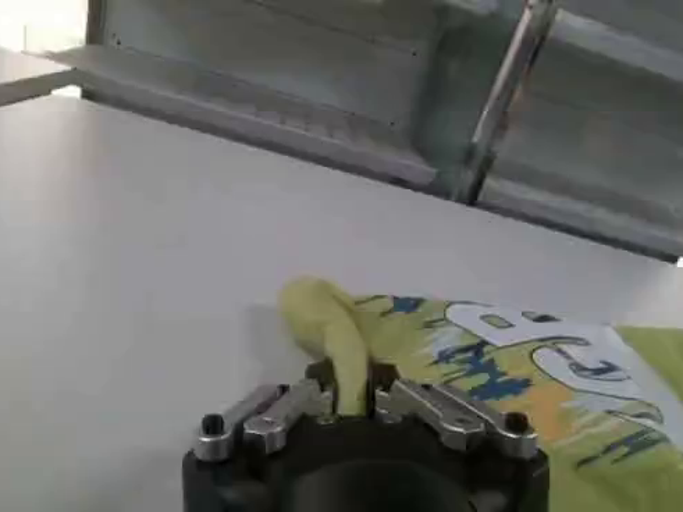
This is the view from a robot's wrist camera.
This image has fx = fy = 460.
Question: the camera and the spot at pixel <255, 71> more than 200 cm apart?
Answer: Nope

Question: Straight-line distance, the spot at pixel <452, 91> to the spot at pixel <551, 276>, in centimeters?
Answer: 75.1 cm

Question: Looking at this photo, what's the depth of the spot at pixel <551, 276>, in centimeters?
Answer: 46.1 cm

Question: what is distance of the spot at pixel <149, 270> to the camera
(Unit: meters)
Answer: 0.258 m

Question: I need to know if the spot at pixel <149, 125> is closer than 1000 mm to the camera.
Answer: Yep

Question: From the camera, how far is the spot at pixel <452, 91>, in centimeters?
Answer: 109.1 cm

